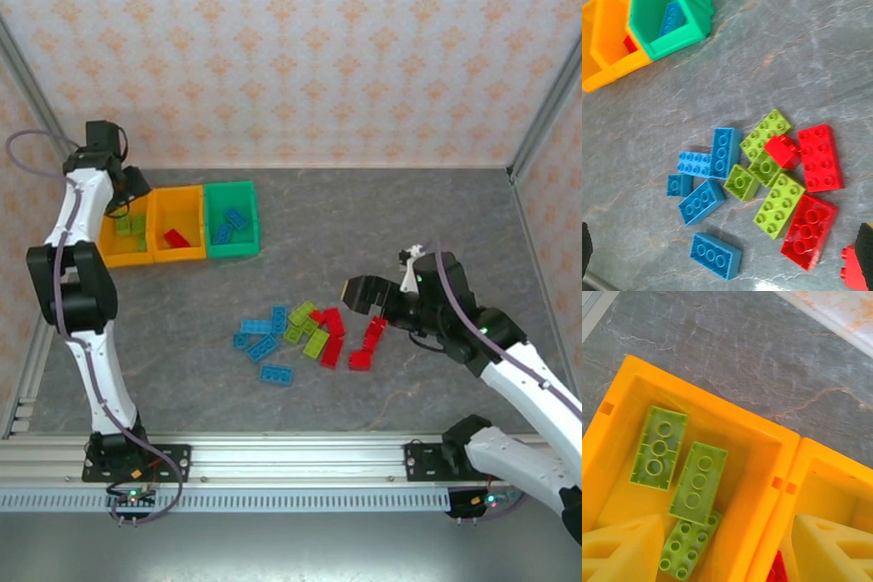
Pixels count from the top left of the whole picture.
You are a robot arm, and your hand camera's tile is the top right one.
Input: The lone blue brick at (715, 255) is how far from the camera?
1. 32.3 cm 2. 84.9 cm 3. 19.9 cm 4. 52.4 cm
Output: 1
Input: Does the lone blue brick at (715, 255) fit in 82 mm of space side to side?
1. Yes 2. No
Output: 1
